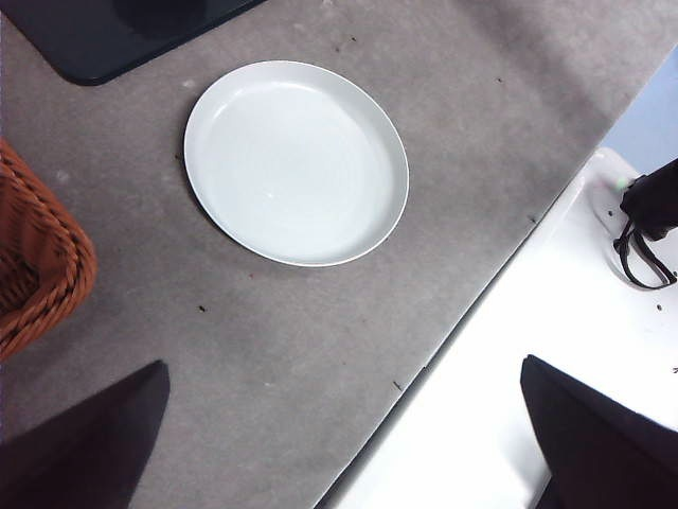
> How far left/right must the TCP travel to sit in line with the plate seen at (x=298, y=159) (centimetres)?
Left 4 centimetres
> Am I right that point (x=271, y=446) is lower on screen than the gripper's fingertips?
Yes
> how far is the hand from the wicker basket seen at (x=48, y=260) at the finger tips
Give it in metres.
About 0.25 metres
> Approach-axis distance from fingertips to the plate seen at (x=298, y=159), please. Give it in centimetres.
About 31 centimetres
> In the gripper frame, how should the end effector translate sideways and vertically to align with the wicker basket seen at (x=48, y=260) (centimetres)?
Left 18 centimetres, then down 3 centimetres
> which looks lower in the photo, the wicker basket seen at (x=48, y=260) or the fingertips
The fingertips
